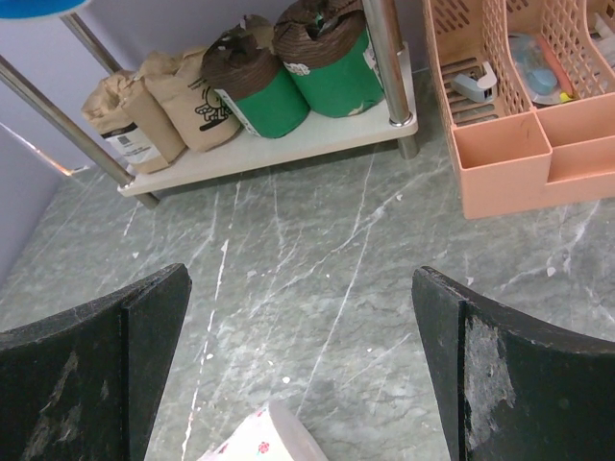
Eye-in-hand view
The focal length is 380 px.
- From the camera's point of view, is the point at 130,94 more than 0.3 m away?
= yes
